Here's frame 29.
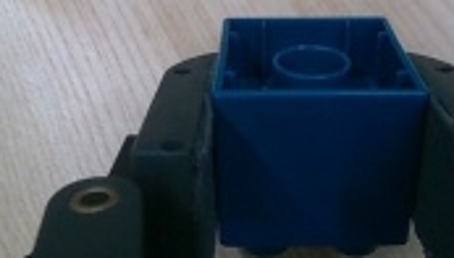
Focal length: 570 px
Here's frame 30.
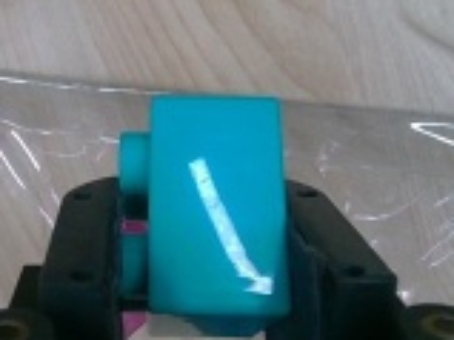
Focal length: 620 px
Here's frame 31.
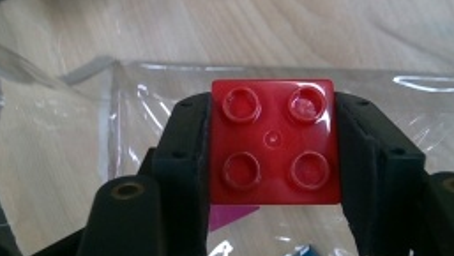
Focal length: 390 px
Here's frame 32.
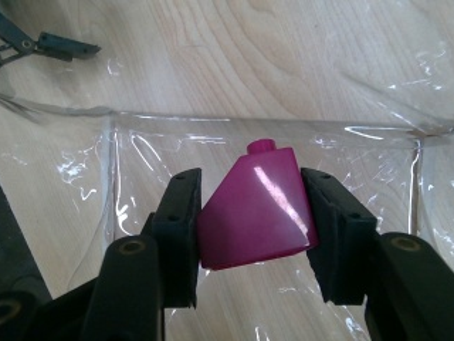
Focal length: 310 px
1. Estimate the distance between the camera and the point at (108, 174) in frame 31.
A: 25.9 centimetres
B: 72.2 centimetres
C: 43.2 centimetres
A
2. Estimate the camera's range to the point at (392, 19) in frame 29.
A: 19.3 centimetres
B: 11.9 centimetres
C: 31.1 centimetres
B
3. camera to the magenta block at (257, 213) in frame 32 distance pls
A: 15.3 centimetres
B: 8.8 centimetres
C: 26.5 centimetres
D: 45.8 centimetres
B
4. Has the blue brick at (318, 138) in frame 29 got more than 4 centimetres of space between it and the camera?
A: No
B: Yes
B
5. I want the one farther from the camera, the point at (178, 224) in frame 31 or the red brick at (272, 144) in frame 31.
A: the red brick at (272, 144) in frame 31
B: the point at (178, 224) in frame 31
A
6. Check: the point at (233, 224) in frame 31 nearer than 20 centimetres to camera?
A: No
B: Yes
A
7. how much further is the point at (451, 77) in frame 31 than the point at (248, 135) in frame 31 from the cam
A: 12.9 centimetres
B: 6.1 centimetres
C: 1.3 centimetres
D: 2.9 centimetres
A
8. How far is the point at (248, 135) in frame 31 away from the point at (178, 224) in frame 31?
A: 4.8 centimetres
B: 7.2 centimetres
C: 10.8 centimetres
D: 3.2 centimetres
D
